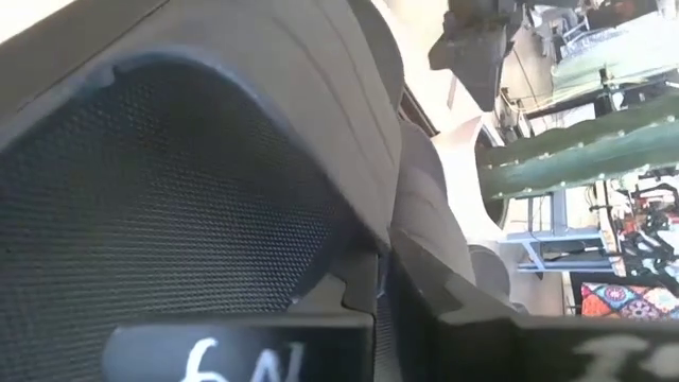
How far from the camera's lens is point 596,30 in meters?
4.000

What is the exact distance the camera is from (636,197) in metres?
2.883

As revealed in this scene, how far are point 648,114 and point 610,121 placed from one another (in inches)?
1.05

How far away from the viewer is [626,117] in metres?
0.309

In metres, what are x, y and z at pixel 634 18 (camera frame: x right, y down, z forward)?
(3.330, -1.938, 3.829)

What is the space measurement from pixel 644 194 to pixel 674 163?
3.440 metres

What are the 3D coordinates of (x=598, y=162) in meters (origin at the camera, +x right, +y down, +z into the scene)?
(0.242, -0.027, 0.316)

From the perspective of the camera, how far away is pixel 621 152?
0.303 meters

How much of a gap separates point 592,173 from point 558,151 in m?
0.036

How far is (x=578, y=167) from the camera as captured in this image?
0.328 meters

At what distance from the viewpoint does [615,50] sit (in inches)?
148.73

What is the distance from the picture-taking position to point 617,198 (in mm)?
2945

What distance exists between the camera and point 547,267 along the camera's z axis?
3.224 meters

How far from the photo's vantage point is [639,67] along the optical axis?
3460 millimetres

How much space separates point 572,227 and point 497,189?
3.080 m

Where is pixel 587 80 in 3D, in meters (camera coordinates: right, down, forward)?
(2.766, -1.236, 3.782)
